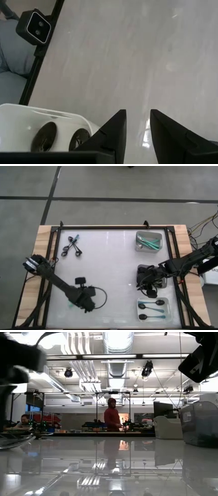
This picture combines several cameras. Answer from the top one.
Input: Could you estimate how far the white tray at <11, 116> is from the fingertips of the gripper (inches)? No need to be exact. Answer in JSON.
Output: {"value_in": 7}
